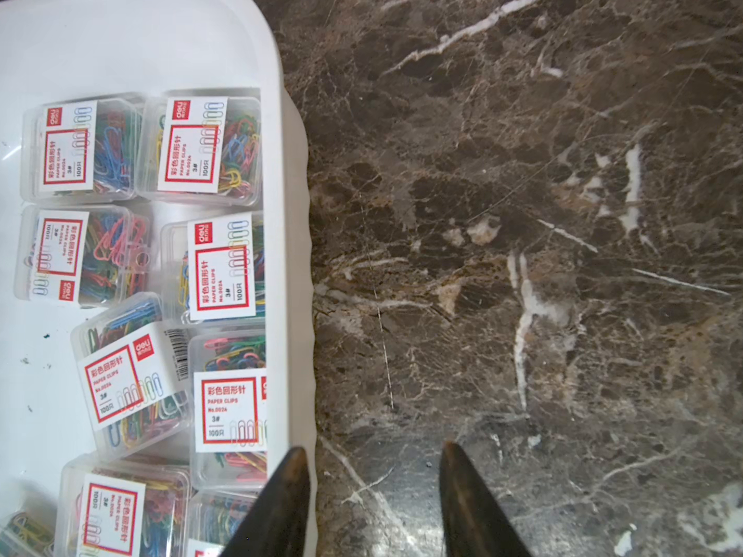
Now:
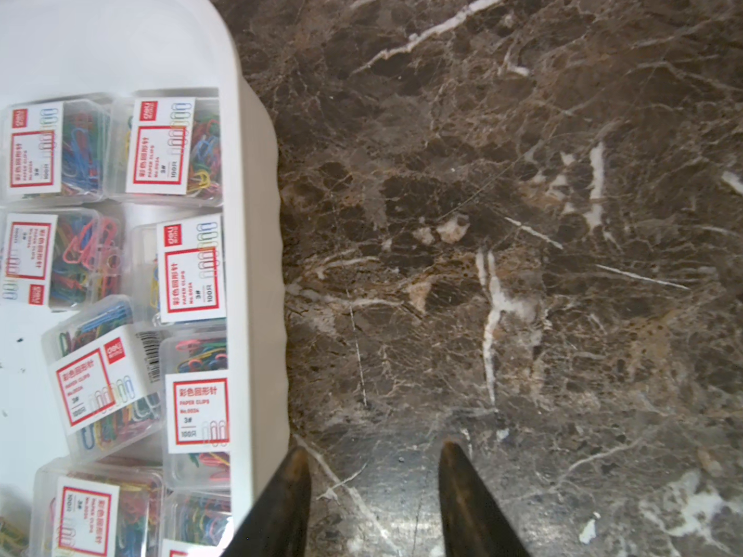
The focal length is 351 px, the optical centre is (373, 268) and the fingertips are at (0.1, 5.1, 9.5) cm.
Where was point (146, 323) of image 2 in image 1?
[175, 321]
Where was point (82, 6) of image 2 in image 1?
[124, 6]
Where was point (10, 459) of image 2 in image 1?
[35, 454]
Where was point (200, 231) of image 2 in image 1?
[231, 229]
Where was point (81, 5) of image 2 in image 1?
[123, 5]
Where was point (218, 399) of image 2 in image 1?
[246, 398]
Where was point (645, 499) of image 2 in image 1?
[685, 511]
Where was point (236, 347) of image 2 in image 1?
[275, 346]
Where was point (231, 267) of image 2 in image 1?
[271, 265]
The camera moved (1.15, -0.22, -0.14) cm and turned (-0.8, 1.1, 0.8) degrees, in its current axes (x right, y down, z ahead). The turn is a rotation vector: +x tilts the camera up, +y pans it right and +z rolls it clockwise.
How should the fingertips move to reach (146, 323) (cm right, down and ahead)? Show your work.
Same point in image 1: (175, 321)
Lens distortion: small
With the camera's turn undone = (175, 321) rotated by (0.8, -1.1, -0.8) degrees = (167, 319)
Parallax in x = 167 - 146 = 21 px
Pixels from centre = 167 - 373 = -206 px
Depth = (focal length × move right - pixels from centre × move ahead) / parallax = (351 × 1.15 - (-206) × (-0.14)) / 21 = (403.65 - 28.84) / 21 = 374.81 / 21 = 17.8 cm
Right of the camera ≈ -11.5 cm
Down from the camera ≈ 2.6 cm
Offset = (right, down, depth) - fingertips = (-11.5, 2.6, 17.8) - (0.1, 5.1, 9.5) = (-11.6, -2.5, 8.3) cm
If I closed now, would that point be between the fingertips? no
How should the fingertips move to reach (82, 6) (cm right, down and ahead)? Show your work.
Same point in image 1: (124, 6)
Lens distortion: small
With the camera's turn undone = (124, 6) rotated by (0.8, -1.1, -0.8) degrees = (107, -2)
Parallax in x = 107 - 82 = 25 px
Pixels from centre = 107 - 373 = -266 px
Depth = (focal length × move right - pixels from centre × move ahead) / parallax = (351 × 1.15 - (-266) × (-0.14)) / 25 = (403.65 - 37.24) / 25 = 366.41 / 25 = 14.7 cm
Right of the camera ≈ -12.2 cm
Down from the camera ≈ -10.3 cm
Offset = (right, down, depth) - fingertips = (-12.2, -10.3, 14.7) - (0.1, 5.1, 9.5) = (-12.3, -15.4, 5.2) cm
If I closed now, would that point be between the fingertips? no
